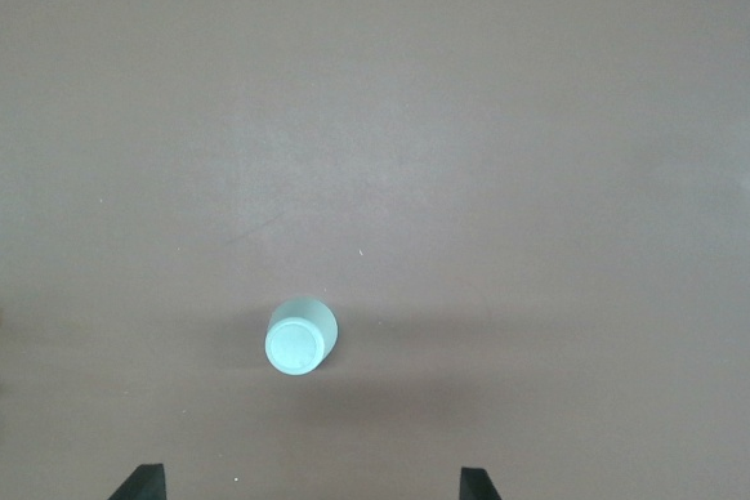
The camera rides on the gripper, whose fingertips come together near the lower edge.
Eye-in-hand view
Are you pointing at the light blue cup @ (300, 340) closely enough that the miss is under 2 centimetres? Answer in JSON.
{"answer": false}
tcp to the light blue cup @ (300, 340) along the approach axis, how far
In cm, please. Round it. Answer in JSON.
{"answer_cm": 31}
